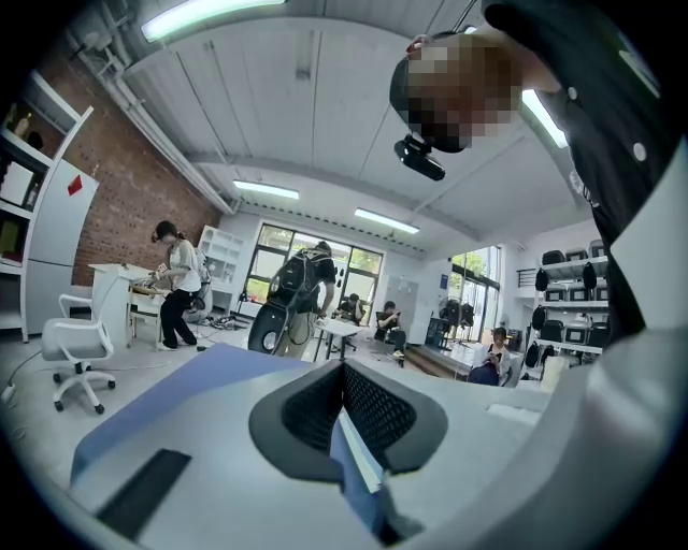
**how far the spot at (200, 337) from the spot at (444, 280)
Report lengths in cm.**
641.4 centimetres

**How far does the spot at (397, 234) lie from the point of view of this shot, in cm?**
414.6 centimetres

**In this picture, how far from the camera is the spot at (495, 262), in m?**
5.236 metres

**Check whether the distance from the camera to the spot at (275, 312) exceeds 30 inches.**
yes

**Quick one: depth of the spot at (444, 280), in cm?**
493.4 centimetres

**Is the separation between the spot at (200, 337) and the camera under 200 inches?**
yes

